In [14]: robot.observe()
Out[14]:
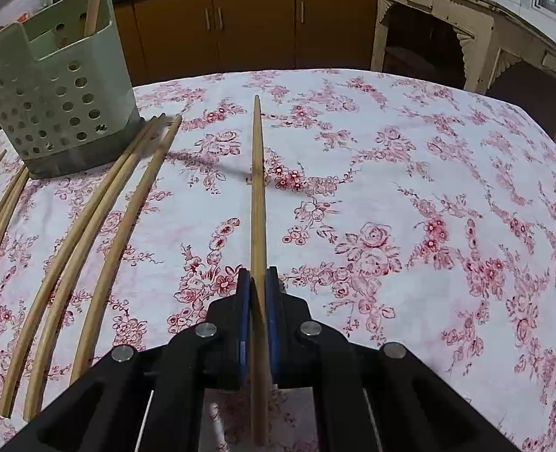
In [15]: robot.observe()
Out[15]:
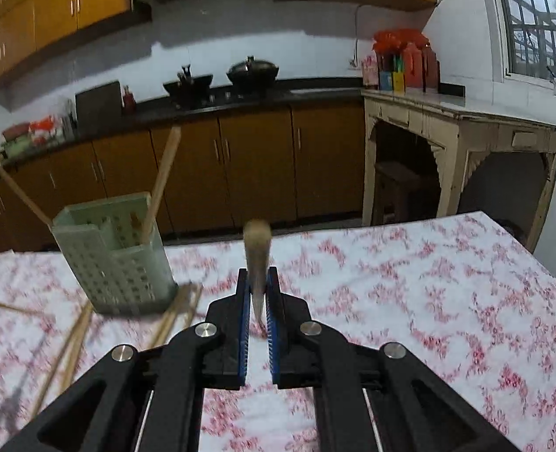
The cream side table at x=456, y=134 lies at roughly 0.623m from the camera.
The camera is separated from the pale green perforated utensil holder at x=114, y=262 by 0.266m.
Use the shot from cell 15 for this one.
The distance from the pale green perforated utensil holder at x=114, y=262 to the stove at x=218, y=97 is 1.437m.
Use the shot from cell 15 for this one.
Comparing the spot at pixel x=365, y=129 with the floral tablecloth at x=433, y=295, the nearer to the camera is the floral tablecloth at x=433, y=295.
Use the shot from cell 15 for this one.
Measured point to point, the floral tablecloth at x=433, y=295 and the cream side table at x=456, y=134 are 0.557m apart.
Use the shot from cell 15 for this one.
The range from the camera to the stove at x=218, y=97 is 1.448m.
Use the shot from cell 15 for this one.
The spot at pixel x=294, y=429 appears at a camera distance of 0.191m.
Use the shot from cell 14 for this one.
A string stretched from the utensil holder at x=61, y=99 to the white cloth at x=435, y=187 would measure 0.282m.
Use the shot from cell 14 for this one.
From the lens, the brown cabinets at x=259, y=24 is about 0.999m away.
